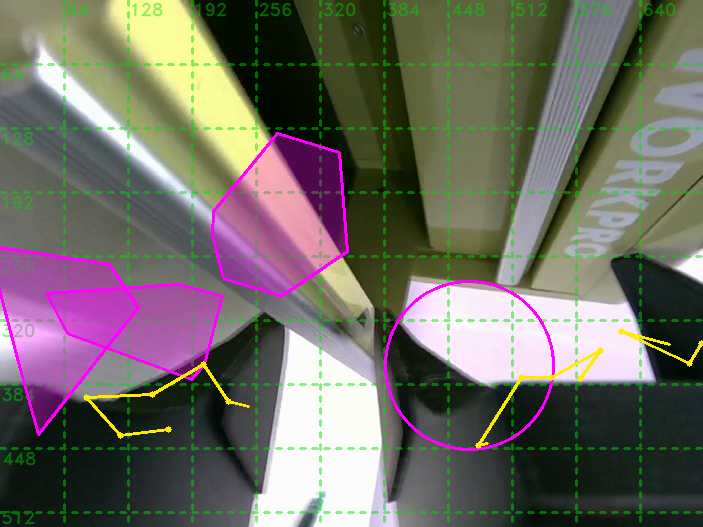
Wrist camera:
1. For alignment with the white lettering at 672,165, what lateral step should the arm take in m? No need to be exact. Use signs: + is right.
0.10
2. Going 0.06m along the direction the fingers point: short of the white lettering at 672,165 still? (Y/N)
N
